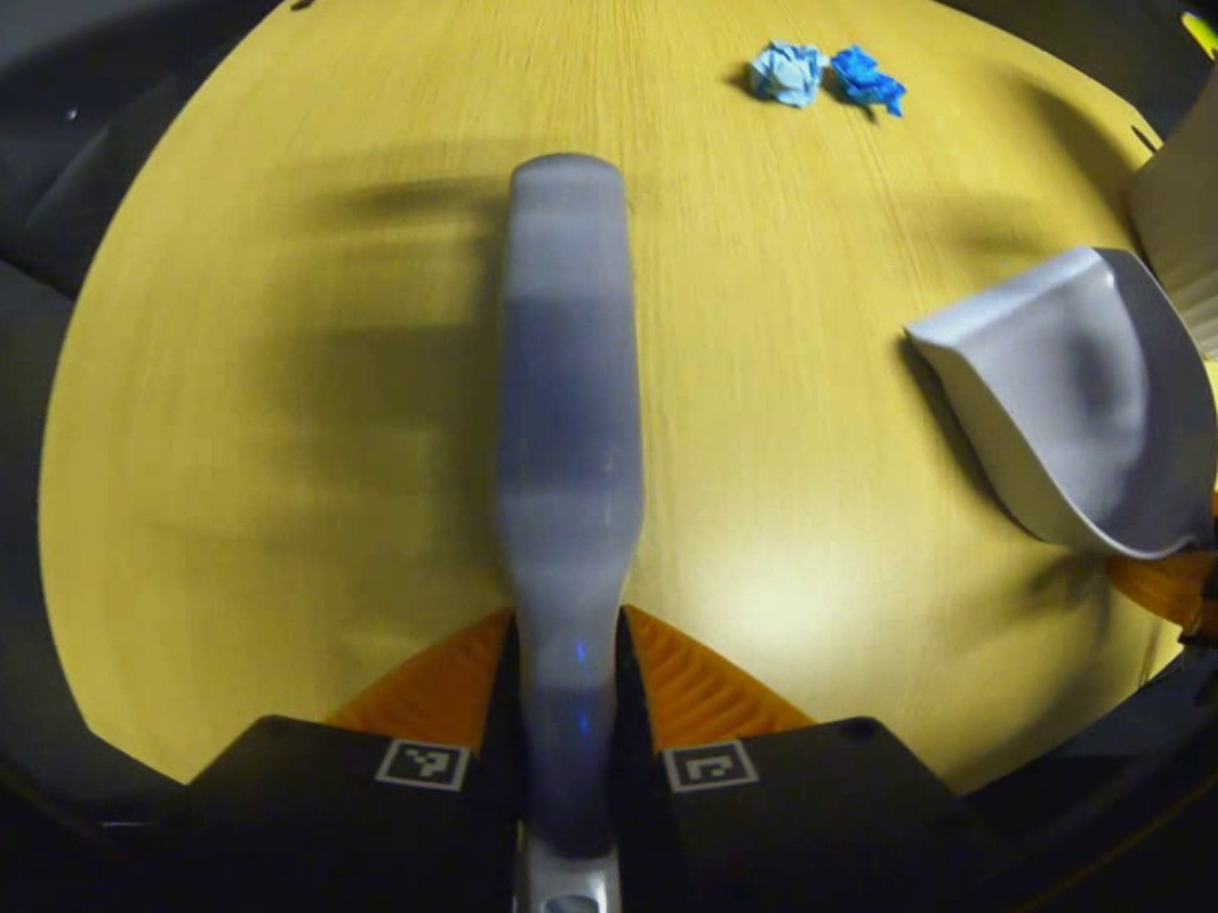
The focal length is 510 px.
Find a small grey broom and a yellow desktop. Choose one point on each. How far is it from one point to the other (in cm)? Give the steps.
Small grey broom: pixel (565, 391), depth: about 12.7 cm
Yellow desktop: pixel (281, 375), depth: about 17.4 cm
Difference across the image: about 10.8 cm
Depth difference = 17.4 - 12.7 = 4.7 cm
Distance = sqrt(difference across the image^2 + depth difference^2) = sqrt(10.8^2 + 4.7^2) = 11.8 cm
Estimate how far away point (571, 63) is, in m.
0.22
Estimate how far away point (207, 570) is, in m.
0.15
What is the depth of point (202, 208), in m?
0.20
